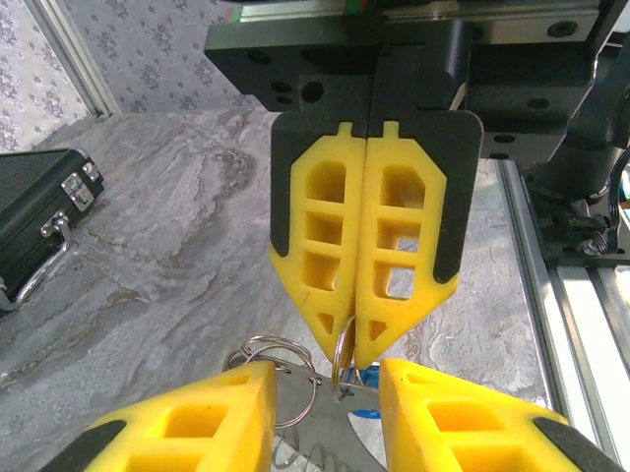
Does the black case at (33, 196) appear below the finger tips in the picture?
No.
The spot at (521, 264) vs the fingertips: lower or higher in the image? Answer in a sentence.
In the image, the spot at (521, 264) appears higher than the fingertips.
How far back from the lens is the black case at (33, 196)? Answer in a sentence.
From the lens, the black case is about 15.7 inches away.
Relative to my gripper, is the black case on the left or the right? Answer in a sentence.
The lateral correction needed for the black case is to the left.
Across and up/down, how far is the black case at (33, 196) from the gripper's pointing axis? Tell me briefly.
You'd move 11.9 inches left and 2.4 inches down.
